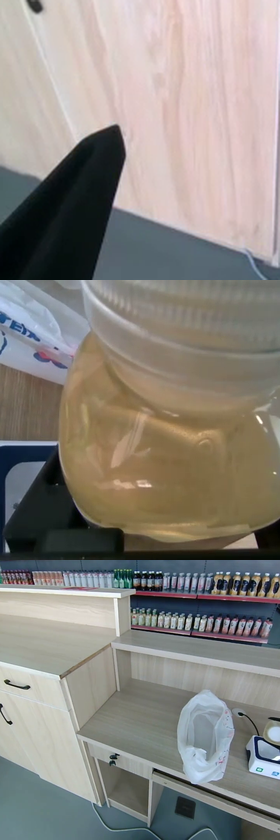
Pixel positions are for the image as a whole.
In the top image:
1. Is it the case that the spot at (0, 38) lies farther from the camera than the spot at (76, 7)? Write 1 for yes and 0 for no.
1
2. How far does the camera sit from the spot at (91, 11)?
Looks like 28 in.
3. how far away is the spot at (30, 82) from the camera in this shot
It's about 35 in away.
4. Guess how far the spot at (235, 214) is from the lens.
It's about 34 in away.
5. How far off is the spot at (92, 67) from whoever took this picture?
Its depth is about 31 in.
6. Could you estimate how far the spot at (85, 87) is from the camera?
The depth is 33 in.
